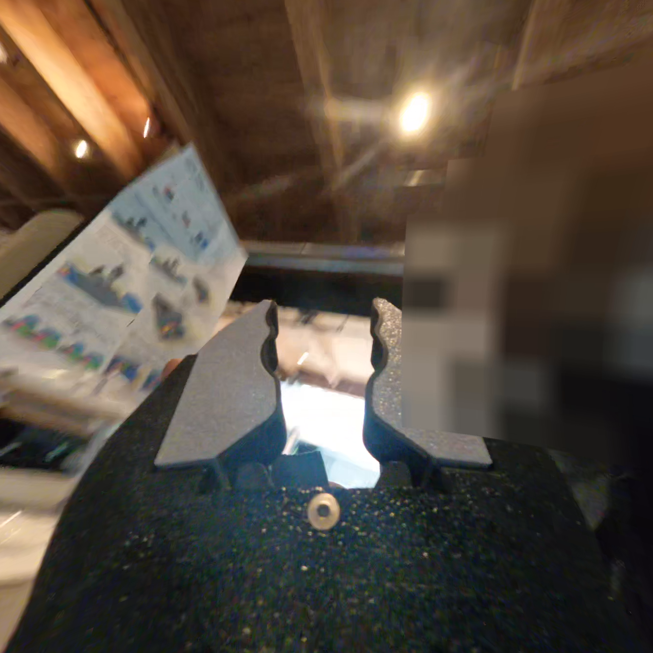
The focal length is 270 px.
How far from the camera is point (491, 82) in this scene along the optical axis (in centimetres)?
179.0

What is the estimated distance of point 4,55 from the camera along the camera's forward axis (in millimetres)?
2572

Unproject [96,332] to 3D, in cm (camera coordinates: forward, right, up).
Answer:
(40.2, -33.7, -0.8)

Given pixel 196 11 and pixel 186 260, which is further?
pixel 196 11

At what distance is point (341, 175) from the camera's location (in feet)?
7.53

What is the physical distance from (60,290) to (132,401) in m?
0.20

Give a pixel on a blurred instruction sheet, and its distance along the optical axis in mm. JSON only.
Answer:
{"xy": [116, 289], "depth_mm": 427}

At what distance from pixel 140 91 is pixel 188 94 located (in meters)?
0.77

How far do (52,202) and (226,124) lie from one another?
3734 millimetres

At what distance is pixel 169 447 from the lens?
0.214 feet

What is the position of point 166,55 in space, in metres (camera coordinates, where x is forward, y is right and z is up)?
(2.063, -1.208, 2.043)

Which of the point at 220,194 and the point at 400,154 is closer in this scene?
the point at 400,154

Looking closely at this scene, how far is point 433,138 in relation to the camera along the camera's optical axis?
2141 millimetres

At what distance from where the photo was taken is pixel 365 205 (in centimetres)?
278.9

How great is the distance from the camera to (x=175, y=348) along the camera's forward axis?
520mm

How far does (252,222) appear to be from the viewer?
3327mm

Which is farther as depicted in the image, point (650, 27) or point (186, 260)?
point (650, 27)

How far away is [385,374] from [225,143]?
3334mm
